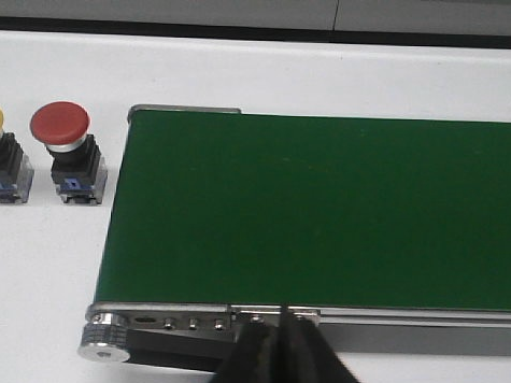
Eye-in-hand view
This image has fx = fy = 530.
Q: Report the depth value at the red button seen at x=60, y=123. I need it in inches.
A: 14.2 in
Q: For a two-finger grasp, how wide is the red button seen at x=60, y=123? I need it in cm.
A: 3.8 cm
